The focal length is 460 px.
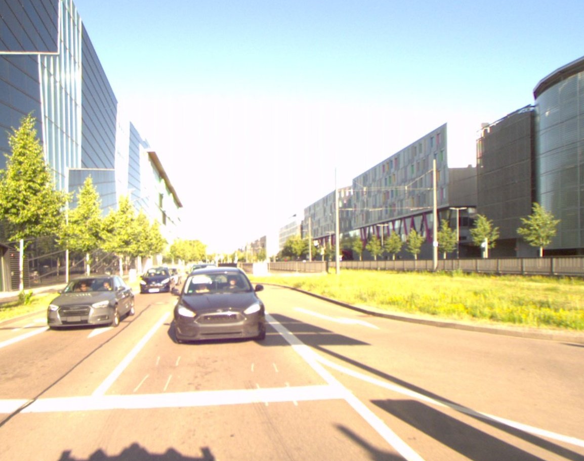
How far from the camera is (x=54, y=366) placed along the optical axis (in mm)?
7257

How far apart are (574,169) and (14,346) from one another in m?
69.4

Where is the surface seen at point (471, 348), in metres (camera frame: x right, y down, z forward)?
(3.16, 2.22, 9.19)

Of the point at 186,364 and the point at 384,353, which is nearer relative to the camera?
the point at 186,364

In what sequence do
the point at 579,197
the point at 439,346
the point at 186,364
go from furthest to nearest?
the point at 579,197
the point at 439,346
the point at 186,364

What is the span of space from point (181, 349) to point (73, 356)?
2.12 meters

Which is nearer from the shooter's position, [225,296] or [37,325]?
[225,296]

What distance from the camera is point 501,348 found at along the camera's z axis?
934cm

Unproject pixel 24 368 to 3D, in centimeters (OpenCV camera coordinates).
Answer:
(-467, 238, 706)

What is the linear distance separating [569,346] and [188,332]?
692 cm

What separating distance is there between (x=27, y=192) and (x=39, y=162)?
130 cm

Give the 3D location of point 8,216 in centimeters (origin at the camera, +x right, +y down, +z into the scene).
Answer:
(-1083, -58, 1577)

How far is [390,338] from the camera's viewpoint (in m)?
10.1

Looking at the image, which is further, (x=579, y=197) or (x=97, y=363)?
(x=579, y=197)

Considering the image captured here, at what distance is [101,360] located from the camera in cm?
782

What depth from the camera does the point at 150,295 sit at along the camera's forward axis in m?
22.9

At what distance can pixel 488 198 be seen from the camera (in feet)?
277

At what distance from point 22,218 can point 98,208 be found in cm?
1071

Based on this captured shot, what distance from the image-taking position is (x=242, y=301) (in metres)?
9.26

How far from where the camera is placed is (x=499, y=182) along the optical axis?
267ft

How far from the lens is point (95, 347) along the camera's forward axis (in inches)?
353

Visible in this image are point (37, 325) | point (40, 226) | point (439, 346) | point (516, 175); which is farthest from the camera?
point (516, 175)

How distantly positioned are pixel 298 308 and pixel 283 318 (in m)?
2.94
